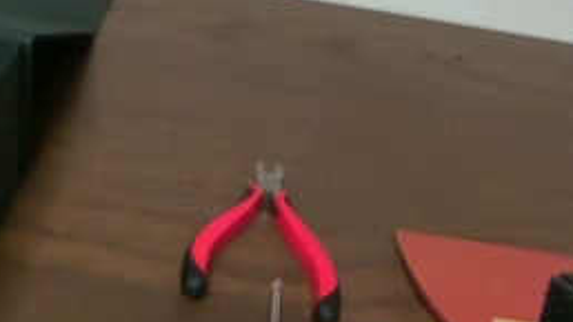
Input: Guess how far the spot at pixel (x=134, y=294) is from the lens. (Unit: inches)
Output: approx. 12.5 in
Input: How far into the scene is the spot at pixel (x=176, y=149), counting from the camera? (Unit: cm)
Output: approx. 40.8 cm
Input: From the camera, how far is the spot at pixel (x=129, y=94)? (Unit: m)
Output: approx. 0.441 m
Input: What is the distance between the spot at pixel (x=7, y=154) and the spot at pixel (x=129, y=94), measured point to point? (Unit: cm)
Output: approx. 13.0 cm
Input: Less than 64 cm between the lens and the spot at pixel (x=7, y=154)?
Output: yes
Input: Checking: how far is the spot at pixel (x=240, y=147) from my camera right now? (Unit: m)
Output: approx. 0.424 m
